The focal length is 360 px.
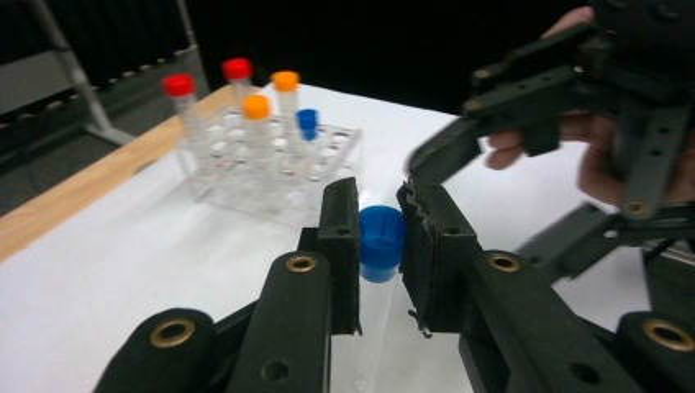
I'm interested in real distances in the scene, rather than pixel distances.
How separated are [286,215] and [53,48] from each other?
1.589m

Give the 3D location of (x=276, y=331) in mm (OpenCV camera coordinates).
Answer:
(-11, 20, 53)

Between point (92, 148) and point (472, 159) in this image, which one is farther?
point (92, 148)

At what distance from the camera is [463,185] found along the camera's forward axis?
379mm

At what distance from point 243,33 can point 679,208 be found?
1.526 meters

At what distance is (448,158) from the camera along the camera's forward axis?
17.9 centimetres

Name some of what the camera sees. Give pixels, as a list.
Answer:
- clear rack (271,164)

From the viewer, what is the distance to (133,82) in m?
2.083

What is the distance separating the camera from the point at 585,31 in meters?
0.169

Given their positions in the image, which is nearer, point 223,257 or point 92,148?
point 223,257

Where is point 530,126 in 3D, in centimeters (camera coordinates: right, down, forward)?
(9.2, -3.6, 17.9)

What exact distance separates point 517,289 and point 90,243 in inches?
14.80

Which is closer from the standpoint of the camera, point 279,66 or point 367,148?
point 367,148

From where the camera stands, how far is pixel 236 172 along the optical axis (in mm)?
322

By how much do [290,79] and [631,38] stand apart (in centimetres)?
23.1

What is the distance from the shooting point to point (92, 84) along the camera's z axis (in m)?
1.945

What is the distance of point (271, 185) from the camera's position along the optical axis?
31.7 cm

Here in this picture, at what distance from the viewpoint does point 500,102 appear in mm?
168
